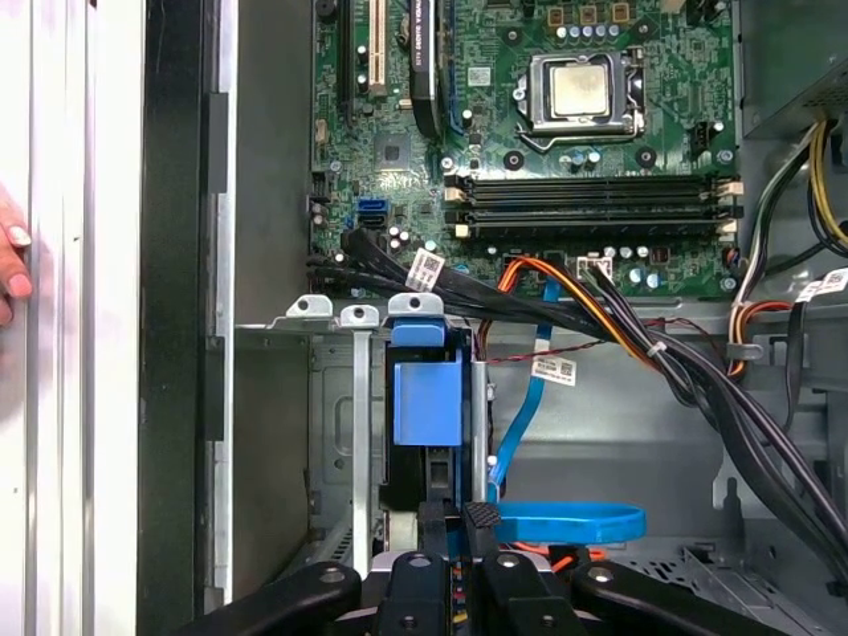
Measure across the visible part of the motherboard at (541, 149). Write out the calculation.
Actual size ≈ 24.6 cm
Edge pixels: (313, 149), (736, 149)
Size in the image = 736 - 313 = 423 px
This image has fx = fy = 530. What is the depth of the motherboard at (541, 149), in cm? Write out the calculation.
Depth = focal length * actual size / size in the image = 530 * 24.6 / 423 = 30.8 cm
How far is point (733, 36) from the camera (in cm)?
30.7
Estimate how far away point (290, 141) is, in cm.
26.9
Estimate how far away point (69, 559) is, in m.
0.343
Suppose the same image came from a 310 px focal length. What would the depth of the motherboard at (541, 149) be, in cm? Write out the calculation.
Depth = focal length * actual size / size in the image = 310 * 24.6 / 423 = 18.0 cm
